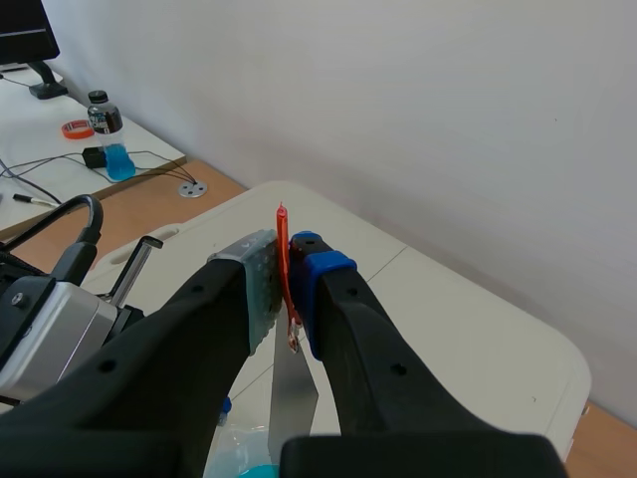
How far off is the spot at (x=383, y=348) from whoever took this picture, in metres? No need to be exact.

Looks like 0.07m.

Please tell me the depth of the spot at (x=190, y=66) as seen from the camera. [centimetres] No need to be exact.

I'd say 95cm.

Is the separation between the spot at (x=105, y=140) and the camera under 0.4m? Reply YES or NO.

NO

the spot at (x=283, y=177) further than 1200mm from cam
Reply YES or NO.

NO

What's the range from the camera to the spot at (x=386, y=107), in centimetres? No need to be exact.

Depth: 66cm.

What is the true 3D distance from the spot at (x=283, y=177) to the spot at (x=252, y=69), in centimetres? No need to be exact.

roughly 25cm

